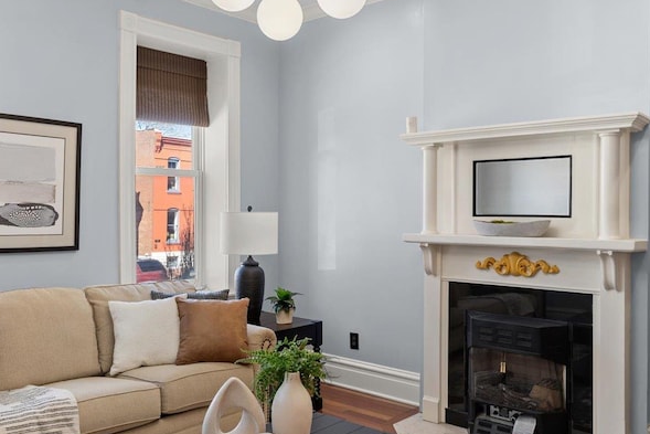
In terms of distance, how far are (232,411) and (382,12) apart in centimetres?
292

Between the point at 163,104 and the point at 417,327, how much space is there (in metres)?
2.45

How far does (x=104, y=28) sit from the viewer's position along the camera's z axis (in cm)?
376

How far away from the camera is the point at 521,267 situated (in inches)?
130

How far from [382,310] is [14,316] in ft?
7.95

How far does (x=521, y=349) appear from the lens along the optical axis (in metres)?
3.25

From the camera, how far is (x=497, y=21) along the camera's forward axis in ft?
11.5

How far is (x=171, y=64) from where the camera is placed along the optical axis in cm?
434

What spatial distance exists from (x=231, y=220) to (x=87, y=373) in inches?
49.9

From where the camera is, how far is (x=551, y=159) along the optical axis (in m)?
3.24

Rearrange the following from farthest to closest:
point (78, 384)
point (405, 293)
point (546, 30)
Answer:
point (405, 293) > point (546, 30) > point (78, 384)

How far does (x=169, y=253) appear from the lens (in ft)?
14.5

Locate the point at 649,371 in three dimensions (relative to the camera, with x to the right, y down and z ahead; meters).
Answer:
(1.68, 0.80, 3.05)

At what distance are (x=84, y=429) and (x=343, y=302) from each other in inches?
92.6

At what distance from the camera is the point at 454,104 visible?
12.1 feet

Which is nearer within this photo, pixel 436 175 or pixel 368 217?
pixel 436 175

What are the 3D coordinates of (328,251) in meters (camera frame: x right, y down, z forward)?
(0.03, 0.27, 4.62)

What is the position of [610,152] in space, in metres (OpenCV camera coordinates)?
(1.43, -0.32, 2.94)

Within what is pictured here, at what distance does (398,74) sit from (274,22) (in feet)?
7.08

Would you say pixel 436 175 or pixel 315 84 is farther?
pixel 315 84

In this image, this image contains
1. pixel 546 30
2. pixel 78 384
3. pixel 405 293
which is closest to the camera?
pixel 78 384

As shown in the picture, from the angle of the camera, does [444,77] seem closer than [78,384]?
No

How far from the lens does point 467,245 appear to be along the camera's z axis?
3.52m
